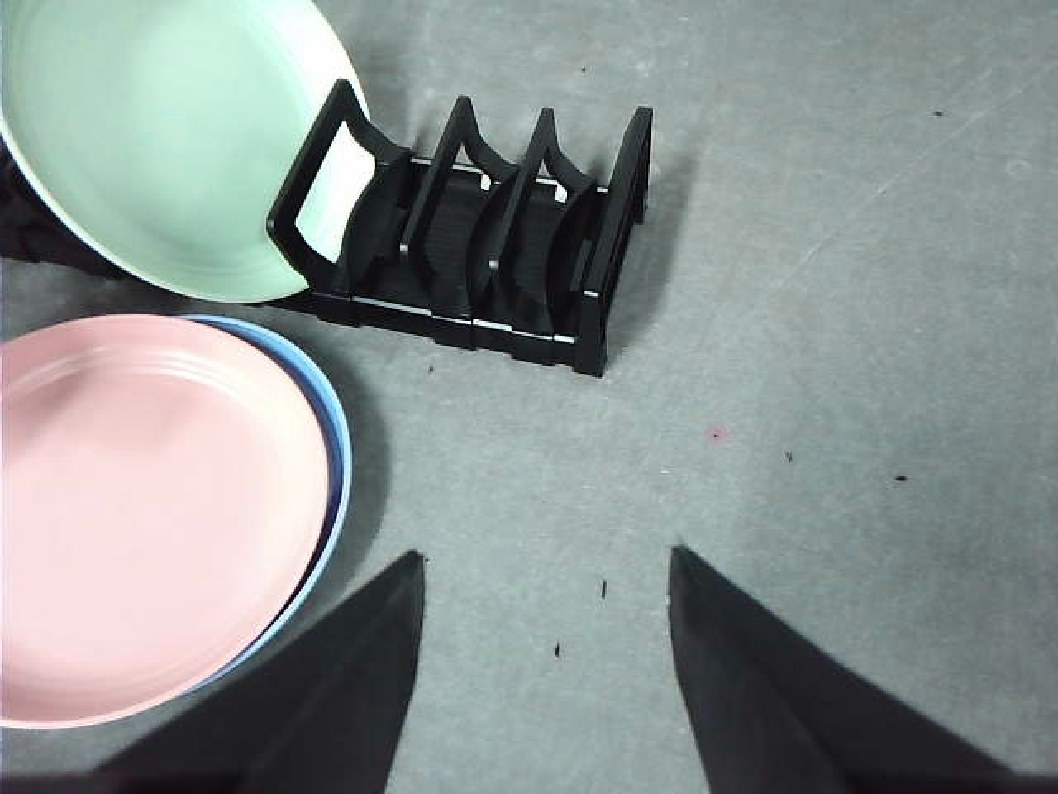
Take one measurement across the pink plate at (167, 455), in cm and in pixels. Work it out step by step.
Physical size ≈ 18.8 cm
Opposite edges: (164, 318), (164, 700)
Apparent size = 700 - 318 = 382 px
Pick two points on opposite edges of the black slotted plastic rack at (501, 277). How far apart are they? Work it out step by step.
Physical size ≈ 17.6 cm
Opposite edges: (288, 173), (625, 242)
Apparent size = √((625 - 288)² + (242 - 173)²) = 344 px
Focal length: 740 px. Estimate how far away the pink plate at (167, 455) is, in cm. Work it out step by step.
Distance = focal length × physical size / apparent size = 740 × 18.8 / 382 = 36.4 cm
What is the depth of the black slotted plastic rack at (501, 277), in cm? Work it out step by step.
Distance = focal length × physical size / apparent size = 740 × 17.6 / 344 = 37.9 cm
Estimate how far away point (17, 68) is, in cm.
32.8
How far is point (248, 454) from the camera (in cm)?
39.3
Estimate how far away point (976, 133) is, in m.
0.457
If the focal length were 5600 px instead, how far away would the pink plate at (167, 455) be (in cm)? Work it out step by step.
Distance = focal length × physical size / apparent size = 5600 × 18.8 / 382 = 275.6 cm
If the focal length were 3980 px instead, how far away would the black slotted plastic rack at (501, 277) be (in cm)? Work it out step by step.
Distance = focal length × physical size / apparent size = 3980 × 17.6 / 344 = 203.6 cm
